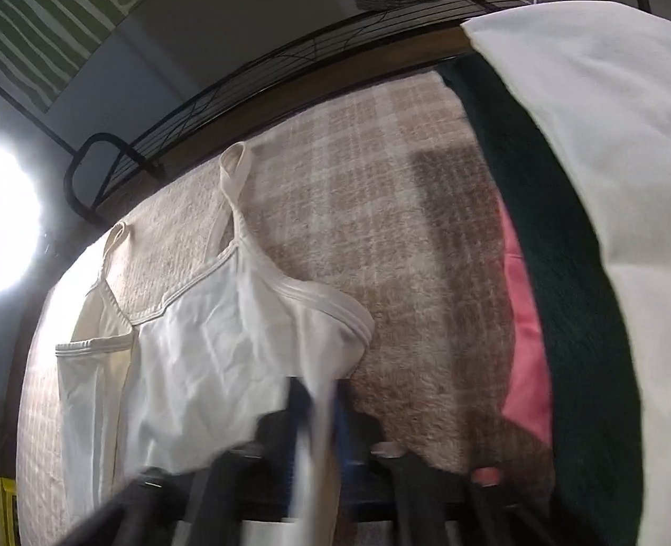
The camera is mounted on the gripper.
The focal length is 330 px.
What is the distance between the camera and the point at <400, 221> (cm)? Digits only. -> 15.3
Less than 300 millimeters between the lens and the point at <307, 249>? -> yes
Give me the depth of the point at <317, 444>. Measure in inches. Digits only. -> 4.1
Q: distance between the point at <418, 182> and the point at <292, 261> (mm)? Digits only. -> 77
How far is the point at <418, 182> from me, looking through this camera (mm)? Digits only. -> 159
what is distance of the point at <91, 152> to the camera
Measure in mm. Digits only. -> 812
